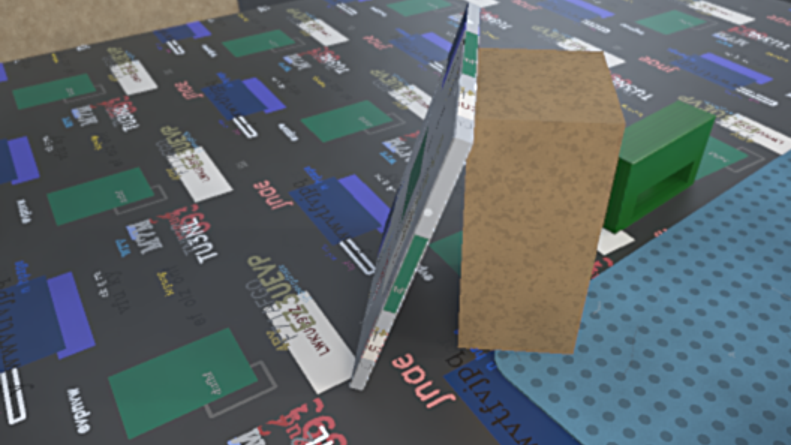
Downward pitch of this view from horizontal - 37°
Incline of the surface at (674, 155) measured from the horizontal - 90°
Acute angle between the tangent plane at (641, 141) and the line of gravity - 90°
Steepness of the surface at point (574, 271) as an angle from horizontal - 90°
